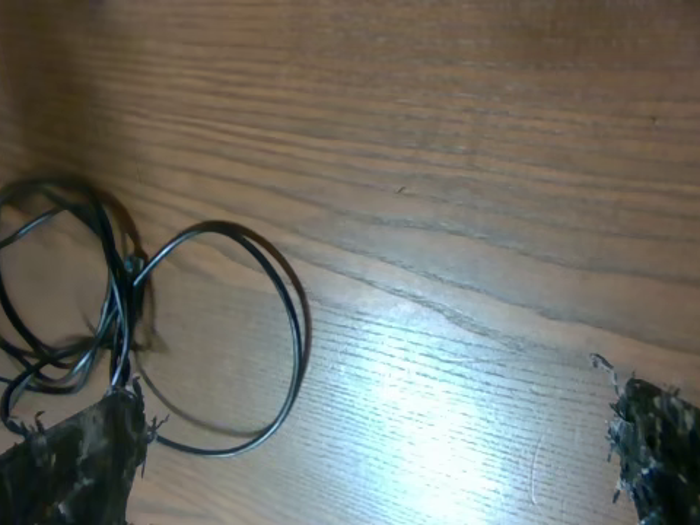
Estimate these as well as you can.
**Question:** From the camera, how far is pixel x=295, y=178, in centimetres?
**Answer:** Pixel x=295, y=178 sits about 25.2 cm away.

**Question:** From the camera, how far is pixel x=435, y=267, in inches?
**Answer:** The depth is 9.2 in.

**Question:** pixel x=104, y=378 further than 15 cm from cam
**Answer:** yes

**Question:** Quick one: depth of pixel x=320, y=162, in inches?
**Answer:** Roughly 9.6 in from the viewpoint.

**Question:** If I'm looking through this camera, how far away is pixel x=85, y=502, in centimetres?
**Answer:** Estimated at 8.4 cm.

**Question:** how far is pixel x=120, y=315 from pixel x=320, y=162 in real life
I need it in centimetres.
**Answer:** About 17.4 cm apart.

